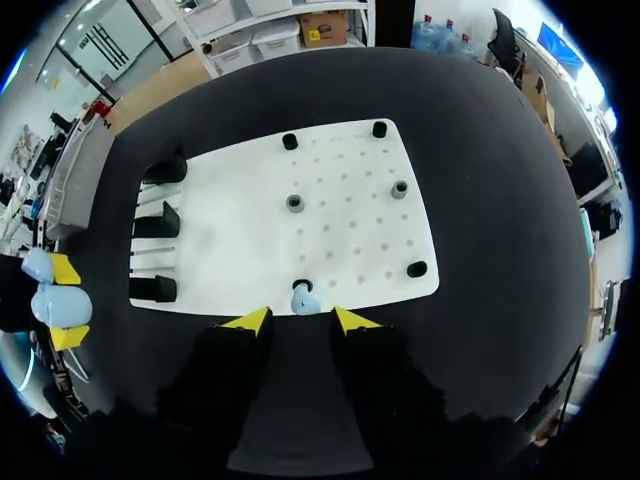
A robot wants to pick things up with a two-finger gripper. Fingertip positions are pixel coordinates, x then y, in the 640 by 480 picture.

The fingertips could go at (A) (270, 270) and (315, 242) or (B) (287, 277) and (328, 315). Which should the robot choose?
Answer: B

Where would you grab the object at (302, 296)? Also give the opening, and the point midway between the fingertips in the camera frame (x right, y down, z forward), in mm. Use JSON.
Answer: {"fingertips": [[282, 304], [333, 285]], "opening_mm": 37, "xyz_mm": [0, 42, 137]}

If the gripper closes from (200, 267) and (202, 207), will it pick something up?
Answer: No

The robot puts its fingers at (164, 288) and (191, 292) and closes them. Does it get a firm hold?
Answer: Yes

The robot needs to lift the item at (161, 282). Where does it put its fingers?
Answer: [[175, 326], [181, 252]]

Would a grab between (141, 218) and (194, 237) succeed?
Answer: Yes

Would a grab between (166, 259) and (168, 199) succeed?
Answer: Yes

